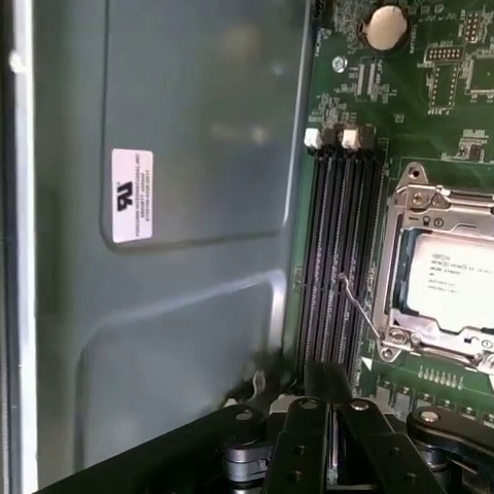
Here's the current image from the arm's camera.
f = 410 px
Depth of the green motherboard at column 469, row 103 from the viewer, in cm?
It's 18.3 centimetres away.

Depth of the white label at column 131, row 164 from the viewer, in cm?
It's 13.2 centimetres away.

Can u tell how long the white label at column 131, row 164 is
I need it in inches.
1.2 inches or so.

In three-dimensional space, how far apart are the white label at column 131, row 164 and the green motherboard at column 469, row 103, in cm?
14.7 centimetres

